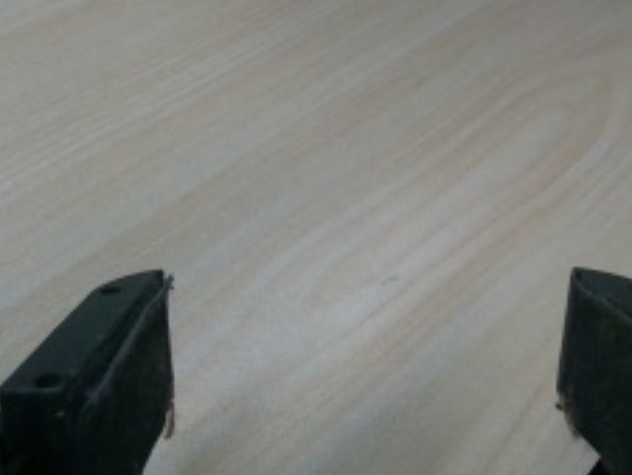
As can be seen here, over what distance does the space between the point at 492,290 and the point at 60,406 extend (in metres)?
0.11

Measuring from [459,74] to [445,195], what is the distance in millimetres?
51

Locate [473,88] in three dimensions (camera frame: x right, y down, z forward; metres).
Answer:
(0.049, -0.046, 0.191)

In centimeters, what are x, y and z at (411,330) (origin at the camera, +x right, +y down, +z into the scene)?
(2.2, 2.1, 14.0)

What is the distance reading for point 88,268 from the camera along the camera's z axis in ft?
0.46

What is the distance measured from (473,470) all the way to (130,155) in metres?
0.11

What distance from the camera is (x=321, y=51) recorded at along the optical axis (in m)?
0.19

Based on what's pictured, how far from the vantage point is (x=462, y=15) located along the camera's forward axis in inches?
8.38

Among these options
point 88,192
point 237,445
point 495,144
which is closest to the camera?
point 237,445

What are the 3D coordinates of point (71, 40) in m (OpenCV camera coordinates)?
(-0.073, -0.059, 0.185)

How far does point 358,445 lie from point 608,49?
6.52 inches

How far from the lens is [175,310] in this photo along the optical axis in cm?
13.7

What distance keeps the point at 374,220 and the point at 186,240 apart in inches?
1.87

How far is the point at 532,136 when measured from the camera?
182 mm

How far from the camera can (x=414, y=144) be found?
17.5cm

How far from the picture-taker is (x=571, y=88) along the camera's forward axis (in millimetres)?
196

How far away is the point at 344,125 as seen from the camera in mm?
176

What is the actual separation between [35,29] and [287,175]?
93 millimetres

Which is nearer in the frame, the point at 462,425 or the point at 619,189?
the point at 462,425

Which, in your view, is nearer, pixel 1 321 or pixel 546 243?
pixel 1 321

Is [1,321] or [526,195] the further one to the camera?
[526,195]

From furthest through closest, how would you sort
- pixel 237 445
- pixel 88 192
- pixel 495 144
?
1. pixel 495 144
2. pixel 88 192
3. pixel 237 445

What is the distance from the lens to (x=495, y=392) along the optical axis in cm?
13.3
